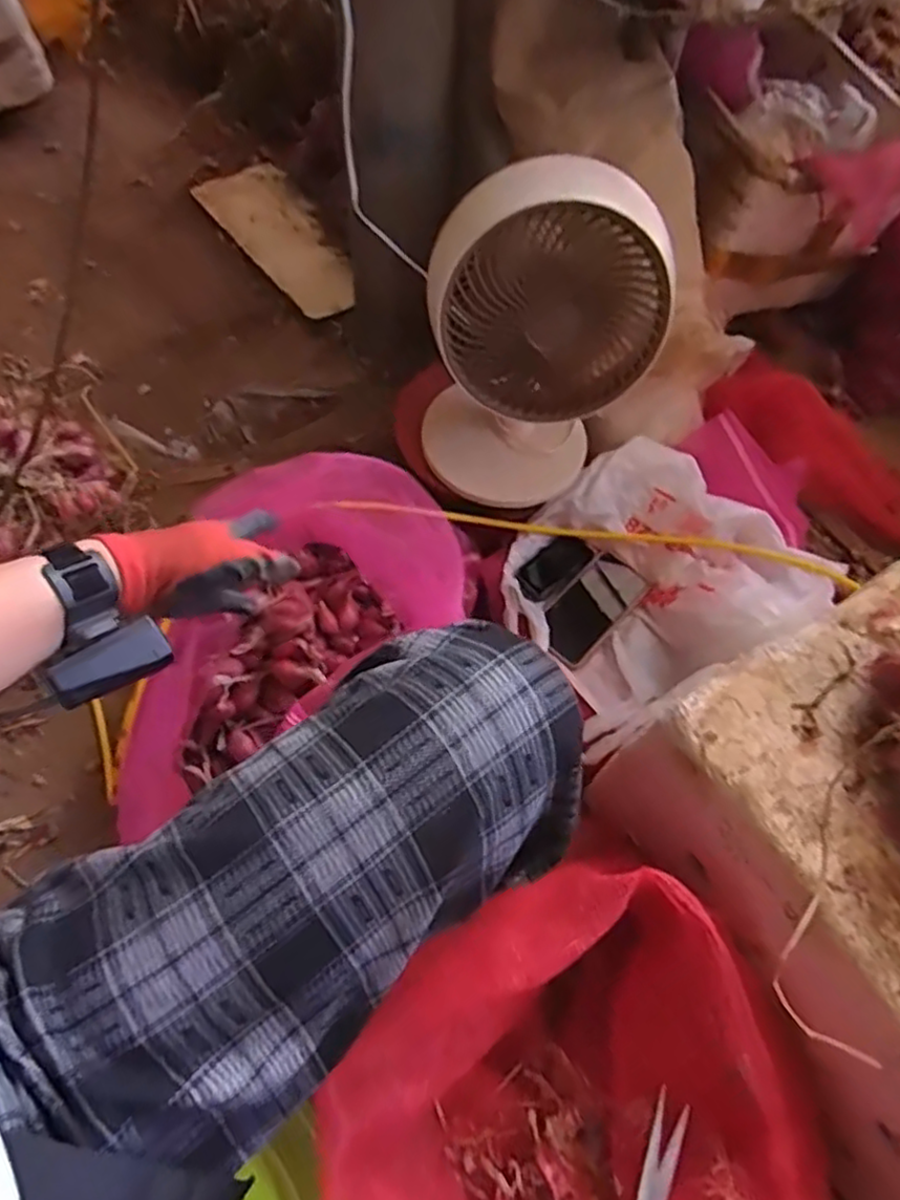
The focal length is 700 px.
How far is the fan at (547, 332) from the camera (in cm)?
73.3
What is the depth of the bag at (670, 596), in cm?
83.5
